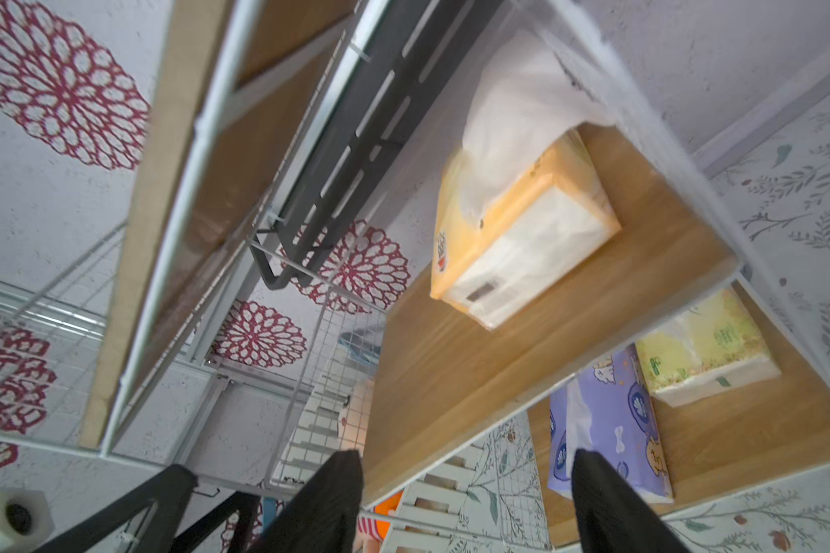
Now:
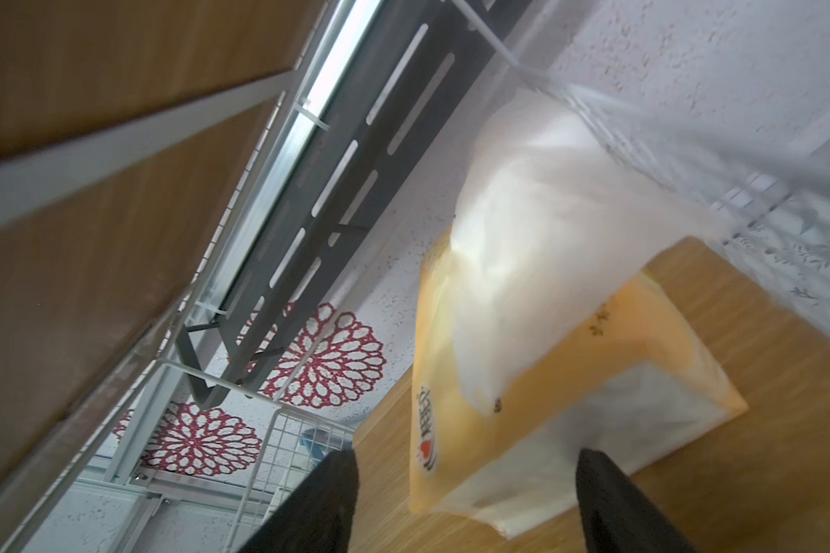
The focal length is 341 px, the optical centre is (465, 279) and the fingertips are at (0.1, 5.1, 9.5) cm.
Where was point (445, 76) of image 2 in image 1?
[467, 15]
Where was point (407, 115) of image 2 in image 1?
[435, 49]
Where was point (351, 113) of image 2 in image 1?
[389, 47]
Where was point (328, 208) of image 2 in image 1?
[369, 128]
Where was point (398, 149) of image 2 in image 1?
[427, 78]
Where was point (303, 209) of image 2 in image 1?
[348, 130]
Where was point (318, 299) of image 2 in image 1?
[354, 214]
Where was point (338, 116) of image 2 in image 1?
[377, 49]
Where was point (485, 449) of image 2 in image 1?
[475, 250]
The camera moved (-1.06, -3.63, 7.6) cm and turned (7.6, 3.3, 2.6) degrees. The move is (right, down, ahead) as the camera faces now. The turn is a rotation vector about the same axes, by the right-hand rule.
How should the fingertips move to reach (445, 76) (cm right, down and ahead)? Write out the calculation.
In image 1: (467, 15)
Lens distortion: small
Corrected for the turn = (467, 15) rotated by (-7.6, -3.3, -2.6) degrees = (438, 81)
Shift in x = 438 - 445 = -7 px, too small to triangulate
Depth by eye ~ 21.6 cm
Right of the camera ~ -1.2 cm
Down from the camera ~ -12.0 cm
From the fingertips = (right, down, depth) - fingertips = (-1.2, -12.0, 21.6) - (0.1, 5.1, 9.5) = (-1.3, -17.1, 12.1) cm
Between the fingers? no
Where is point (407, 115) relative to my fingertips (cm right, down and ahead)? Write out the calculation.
In image 1: (435, 49)
Lens distortion: small
Corrected for the turn = (435, 49) rotated by (-7.6, -3.3, -2.6) degrees = (409, 110)
Shift in y = 110 - 115 = -5 px, too small to triangulate
Depth by eye ~ 23.9 cm
Right of the camera ~ -4.1 cm
Down from the camera ~ -10.7 cm
From the fingertips = (right, down, depth) - fingertips = (-4.1, -10.7, 23.9) - (0.1, 5.1, 9.5) = (-4.2, -15.8, 14.4) cm
Between the fingers? no
